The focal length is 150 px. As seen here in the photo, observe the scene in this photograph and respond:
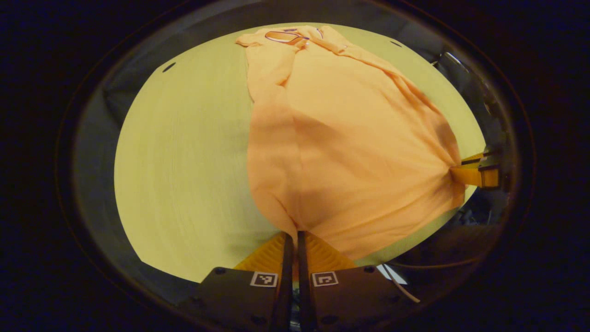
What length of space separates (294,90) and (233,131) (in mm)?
99

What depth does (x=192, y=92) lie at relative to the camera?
7.21 inches

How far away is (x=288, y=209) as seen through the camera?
142 millimetres

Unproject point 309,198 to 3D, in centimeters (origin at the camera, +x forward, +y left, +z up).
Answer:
(14.5, -1.4, -3.4)

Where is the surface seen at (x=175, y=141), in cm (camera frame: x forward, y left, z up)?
(16.5, 18.1, 4.8)

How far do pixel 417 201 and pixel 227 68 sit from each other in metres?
0.40

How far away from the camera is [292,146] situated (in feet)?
0.50

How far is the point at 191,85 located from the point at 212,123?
15.0cm

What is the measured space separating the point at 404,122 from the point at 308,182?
0.17 m

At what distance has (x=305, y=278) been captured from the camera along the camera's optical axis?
0.214 ft

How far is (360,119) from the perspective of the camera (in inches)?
6.34

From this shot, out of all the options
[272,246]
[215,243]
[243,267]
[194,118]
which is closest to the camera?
[243,267]

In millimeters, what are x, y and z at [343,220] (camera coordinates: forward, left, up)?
(140, -50, -61)

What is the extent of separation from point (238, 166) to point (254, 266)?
0.384 feet

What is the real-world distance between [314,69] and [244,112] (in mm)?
131

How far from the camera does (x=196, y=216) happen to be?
146 mm

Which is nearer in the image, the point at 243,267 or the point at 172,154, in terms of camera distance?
the point at 243,267

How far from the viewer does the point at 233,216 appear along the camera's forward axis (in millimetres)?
146

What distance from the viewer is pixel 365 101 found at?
0.548 feet

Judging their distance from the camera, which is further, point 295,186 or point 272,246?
point 295,186

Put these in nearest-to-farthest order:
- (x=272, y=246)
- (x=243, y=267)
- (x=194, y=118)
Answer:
1. (x=243, y=267)
2. (x=272, y=246)
3. (x=194, y=118)

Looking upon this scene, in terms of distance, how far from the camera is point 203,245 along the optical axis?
13.9 centimetres
